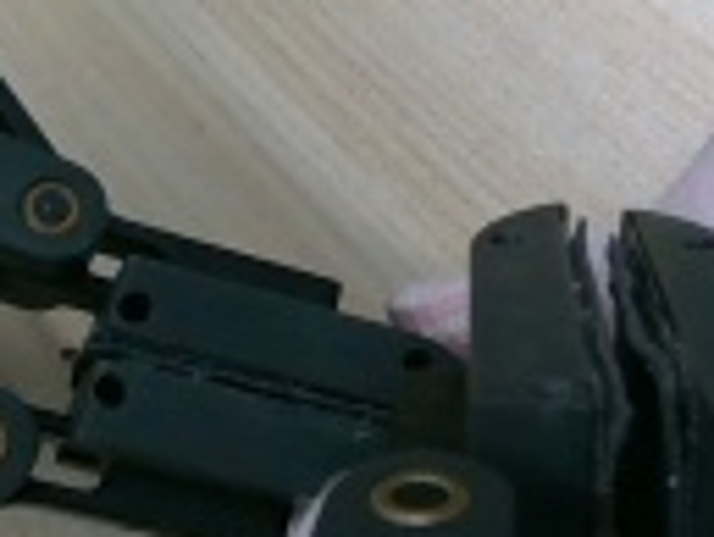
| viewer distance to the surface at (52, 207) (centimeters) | 11.0 |
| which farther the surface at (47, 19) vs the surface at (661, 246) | surface at (47, 19) |
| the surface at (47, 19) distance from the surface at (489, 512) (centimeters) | 13.9 |
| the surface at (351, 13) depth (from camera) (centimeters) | 16.7 |
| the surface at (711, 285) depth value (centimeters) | 8.4 |
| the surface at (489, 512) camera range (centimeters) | 6.8 |
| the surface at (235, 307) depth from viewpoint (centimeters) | 11.2 |
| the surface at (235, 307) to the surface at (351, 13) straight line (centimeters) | 6.8 |
